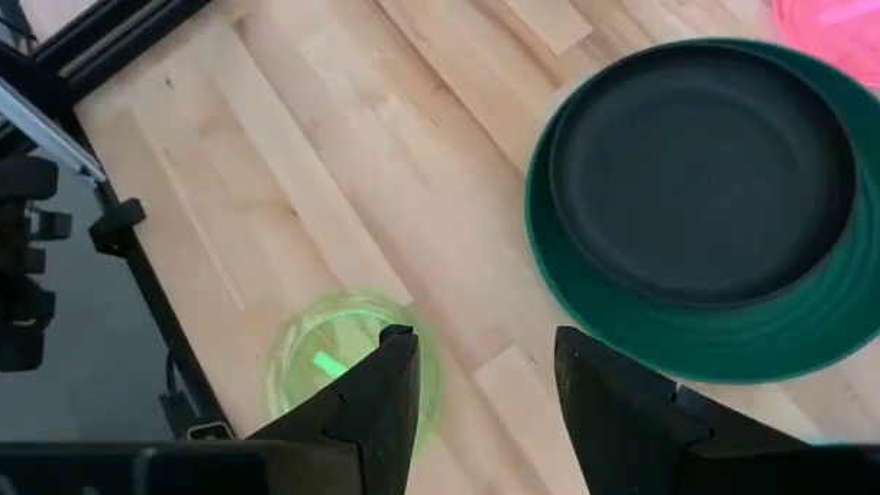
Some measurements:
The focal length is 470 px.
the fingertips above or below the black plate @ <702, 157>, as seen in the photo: Below.
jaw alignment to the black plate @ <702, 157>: 17.4 centimetres to the right; 0.8 centimetres up.
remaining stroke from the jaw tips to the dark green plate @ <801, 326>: 17.9 centimetres.
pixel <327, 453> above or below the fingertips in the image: Below.
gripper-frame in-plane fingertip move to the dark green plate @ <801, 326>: 22.0 centimetres to the right; 9.2 centimetres down.
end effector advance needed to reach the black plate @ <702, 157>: 25.7 centimetres.
